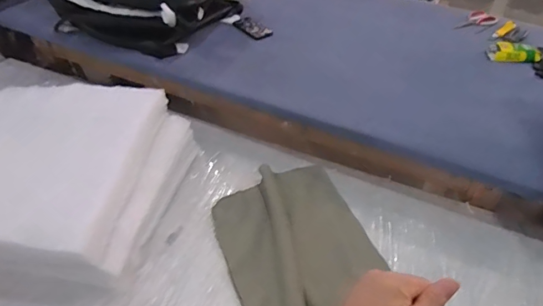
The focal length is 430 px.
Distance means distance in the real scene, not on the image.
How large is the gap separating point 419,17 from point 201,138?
1052 millimetres

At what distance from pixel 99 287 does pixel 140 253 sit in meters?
0.119

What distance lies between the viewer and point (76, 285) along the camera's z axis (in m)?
0.892

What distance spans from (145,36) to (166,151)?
0.506m

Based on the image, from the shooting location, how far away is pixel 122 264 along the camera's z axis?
0.910 m

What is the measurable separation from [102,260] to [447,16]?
1.559 meters

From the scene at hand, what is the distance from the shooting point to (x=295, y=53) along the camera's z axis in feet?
4.896

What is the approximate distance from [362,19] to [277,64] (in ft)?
1.540

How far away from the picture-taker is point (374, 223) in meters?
1.072

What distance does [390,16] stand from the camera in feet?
5.739

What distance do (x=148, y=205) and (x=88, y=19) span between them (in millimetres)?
784

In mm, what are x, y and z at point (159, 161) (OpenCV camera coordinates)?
(-292, 25, 1130)

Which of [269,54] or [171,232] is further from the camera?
[269,54]

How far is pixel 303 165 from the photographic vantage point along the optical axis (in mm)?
1235

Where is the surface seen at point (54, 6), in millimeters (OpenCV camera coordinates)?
(-723, -482, 1509)

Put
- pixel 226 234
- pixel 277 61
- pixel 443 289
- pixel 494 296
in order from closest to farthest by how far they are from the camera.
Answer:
pixel 443 289, pixel 494 296, pixel 226 234, pixel 277 61

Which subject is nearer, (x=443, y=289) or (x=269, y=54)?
(x=443, y=289)

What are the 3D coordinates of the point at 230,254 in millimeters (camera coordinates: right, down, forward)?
(-98, 243, 1004)

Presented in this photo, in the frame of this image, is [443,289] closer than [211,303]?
Yes

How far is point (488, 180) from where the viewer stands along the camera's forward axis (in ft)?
3.376

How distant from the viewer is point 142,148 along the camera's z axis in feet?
3.600

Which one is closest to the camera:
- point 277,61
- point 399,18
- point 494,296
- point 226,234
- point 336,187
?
point 494,296

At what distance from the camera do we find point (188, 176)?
3.884 ft
